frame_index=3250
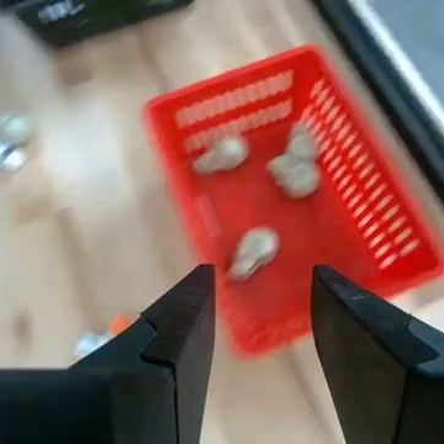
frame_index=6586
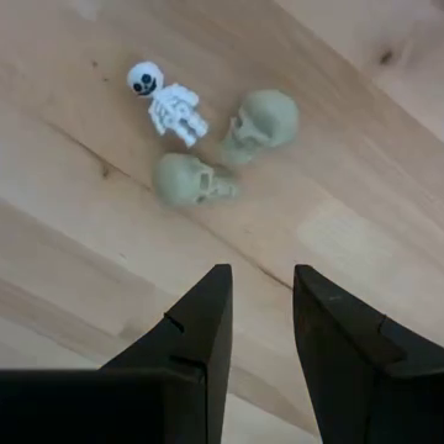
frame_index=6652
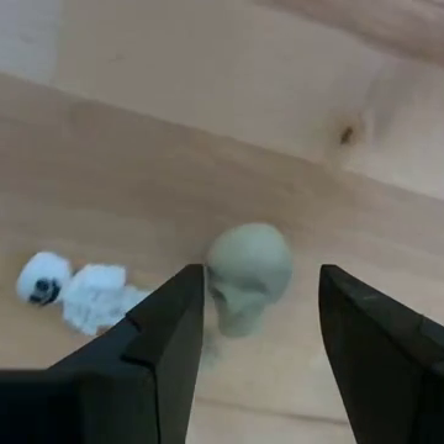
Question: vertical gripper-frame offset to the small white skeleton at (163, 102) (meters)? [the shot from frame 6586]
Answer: up by 0.04

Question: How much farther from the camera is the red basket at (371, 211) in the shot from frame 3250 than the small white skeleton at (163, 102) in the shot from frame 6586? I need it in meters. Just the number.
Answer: 0.09

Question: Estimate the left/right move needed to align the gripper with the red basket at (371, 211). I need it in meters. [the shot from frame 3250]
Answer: right by 0.07

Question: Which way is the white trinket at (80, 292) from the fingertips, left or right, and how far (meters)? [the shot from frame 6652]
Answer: left by 0.05

